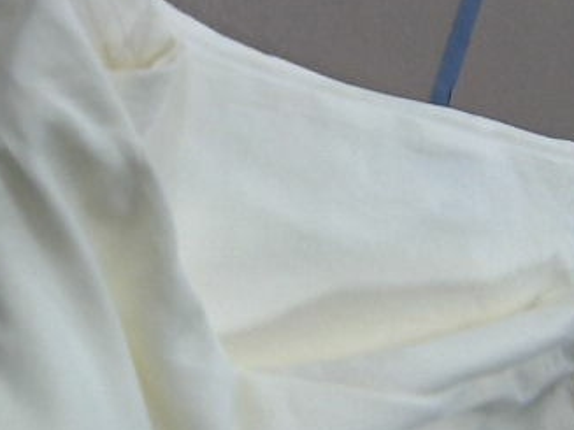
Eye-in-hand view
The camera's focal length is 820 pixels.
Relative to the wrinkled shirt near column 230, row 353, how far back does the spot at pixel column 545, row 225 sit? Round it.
0.10m
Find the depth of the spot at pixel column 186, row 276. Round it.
0.23m
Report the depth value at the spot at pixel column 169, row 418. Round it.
0.23m
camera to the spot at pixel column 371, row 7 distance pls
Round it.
0.28m
